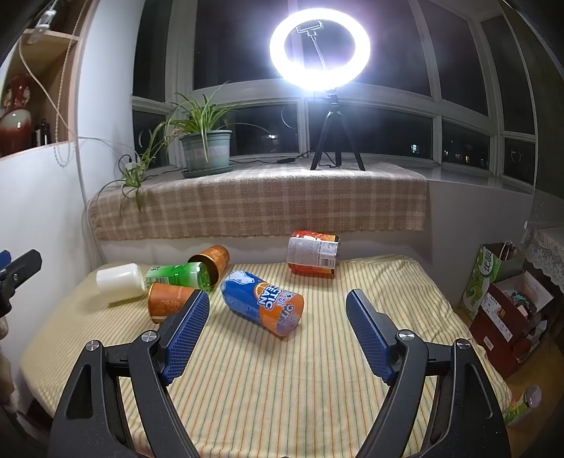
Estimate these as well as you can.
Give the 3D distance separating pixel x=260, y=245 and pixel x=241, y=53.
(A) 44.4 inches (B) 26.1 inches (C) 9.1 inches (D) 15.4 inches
(A)

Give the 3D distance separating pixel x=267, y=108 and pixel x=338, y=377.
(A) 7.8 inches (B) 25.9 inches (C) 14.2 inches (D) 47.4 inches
(D)

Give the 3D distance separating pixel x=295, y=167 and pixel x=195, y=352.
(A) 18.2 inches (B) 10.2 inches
(A)

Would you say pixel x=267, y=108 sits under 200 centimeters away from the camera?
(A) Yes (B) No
(A)

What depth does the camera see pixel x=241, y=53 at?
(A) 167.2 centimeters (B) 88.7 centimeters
(B)

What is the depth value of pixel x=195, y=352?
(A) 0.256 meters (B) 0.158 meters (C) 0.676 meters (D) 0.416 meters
(A)

